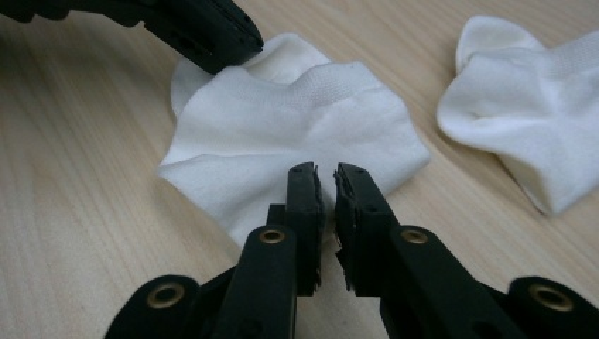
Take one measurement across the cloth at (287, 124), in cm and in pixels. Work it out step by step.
Physical size ≈ 7.7 cm
Opposite edges: (158, 171), (388, 89)
Size in pixels = sqrt((388 - 158)^2 + (171 - 89)^2) = 244 px
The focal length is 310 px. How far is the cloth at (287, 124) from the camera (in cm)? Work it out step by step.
Depth = focal length * physical size / size in pixels = 310 * 7.7 / 244 = 9.8 cm
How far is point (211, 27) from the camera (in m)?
0.111
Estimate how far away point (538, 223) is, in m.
0.128
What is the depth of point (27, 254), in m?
0.100
